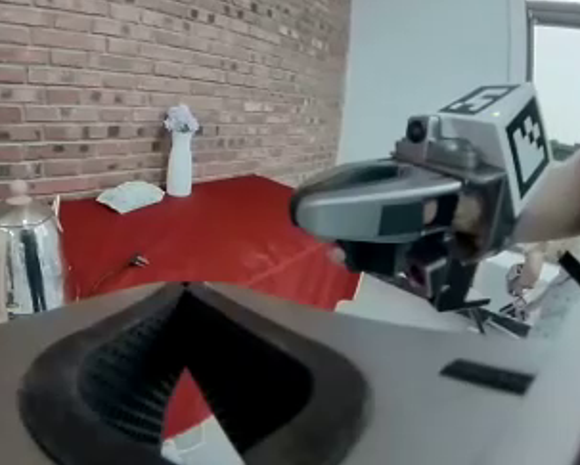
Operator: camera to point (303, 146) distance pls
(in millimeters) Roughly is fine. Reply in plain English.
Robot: The z-distance from the camera to point (303, 146) is 1734 mm.
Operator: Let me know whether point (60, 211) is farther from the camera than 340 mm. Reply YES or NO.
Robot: YES
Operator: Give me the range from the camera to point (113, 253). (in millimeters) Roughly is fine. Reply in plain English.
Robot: Point (113, 253) sits 583 mm from the camera.
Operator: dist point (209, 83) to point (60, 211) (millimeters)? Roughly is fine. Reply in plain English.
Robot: The 3D distance between point (209, 83) and point (60, 211) comes to 752 mm.
